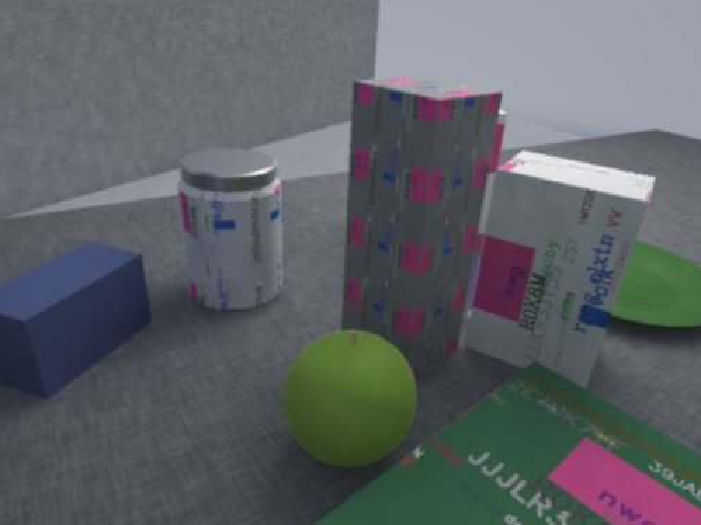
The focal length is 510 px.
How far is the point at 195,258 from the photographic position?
43.0 centimetres

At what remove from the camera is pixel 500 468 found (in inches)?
11.32

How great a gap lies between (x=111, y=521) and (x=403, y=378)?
0.562 ft

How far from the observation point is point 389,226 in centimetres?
34.0

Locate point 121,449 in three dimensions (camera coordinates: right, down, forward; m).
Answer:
(-0.138, 0.113, 0.316)

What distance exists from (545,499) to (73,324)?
31.9 cm

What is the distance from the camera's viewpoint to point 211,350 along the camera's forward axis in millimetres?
404

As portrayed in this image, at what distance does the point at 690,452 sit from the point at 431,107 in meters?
0.263

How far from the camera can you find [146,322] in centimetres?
42.8

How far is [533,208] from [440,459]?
0.581 ft

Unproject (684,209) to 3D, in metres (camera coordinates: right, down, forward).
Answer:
(0.513, -0.081, 0.749)

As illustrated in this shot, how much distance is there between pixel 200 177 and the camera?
39.5 centimetres

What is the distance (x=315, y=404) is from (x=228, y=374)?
0.415ft

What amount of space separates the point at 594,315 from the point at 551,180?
0.332ft

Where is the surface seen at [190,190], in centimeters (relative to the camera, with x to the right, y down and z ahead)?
(-12.6, -5.7, 40.6)

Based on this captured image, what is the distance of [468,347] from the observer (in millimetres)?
418

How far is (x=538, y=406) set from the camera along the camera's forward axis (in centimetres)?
33.3

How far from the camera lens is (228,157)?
43.1 centimetres
